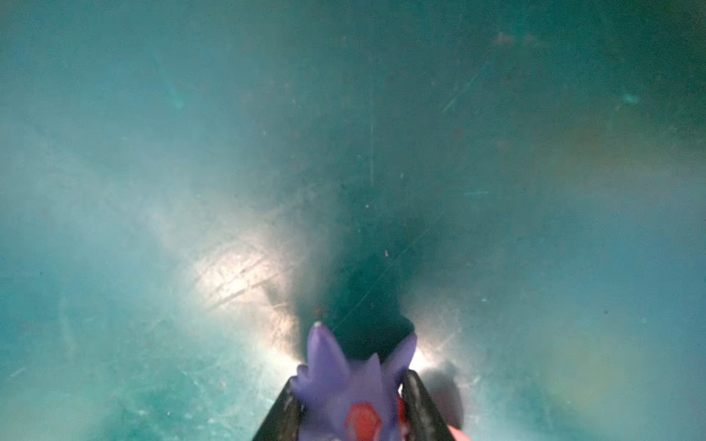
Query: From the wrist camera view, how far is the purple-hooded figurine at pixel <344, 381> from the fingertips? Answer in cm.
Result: approx. 1 cm
